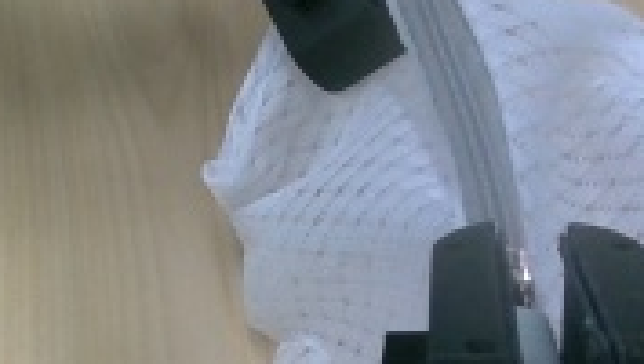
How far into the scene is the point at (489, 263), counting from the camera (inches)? Approximately 3.6in.
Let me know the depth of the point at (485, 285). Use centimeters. 8.7cm or so.
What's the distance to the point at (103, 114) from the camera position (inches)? Maybe 10.5in.
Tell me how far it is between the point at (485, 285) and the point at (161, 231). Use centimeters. I'd say 15.4cm.
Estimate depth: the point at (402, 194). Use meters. I'd estimate 0.151m.
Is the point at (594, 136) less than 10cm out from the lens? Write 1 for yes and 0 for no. 0
